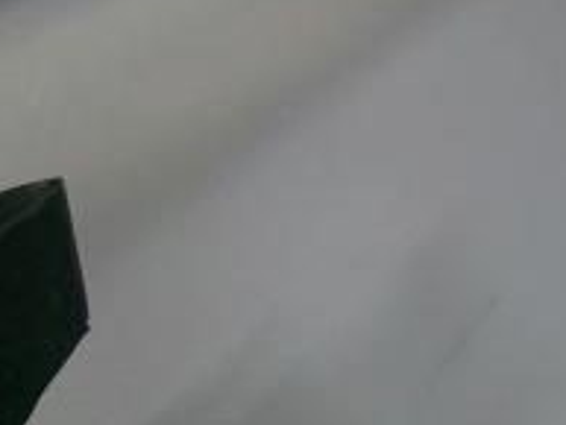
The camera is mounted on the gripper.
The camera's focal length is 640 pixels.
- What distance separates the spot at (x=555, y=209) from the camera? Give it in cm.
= 17.4
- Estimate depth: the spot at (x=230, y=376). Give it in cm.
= 14.0
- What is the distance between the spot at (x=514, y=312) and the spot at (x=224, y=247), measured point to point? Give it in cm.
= 7.4
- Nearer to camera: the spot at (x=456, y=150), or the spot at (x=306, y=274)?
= spot at (x=306, y=274)
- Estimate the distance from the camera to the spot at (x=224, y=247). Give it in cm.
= 15.9
